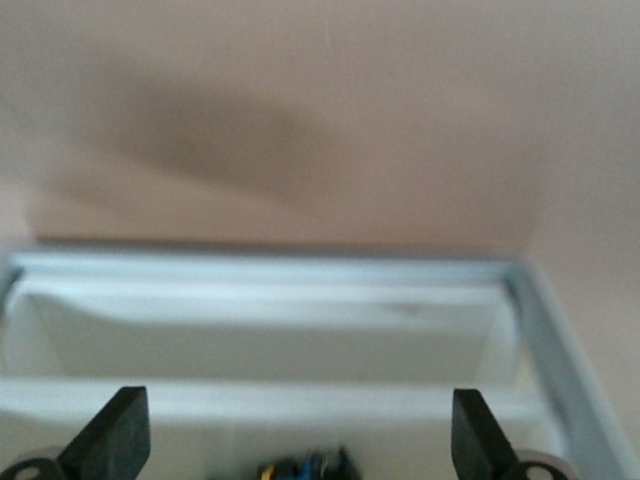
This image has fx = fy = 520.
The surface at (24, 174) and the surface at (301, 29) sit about 16 cm from each other.
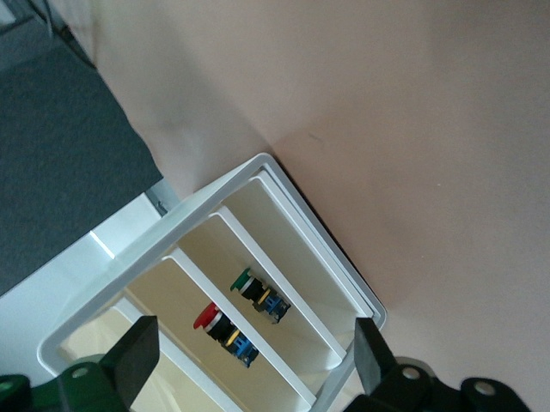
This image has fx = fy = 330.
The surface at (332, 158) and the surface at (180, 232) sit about 17 cm from each other.
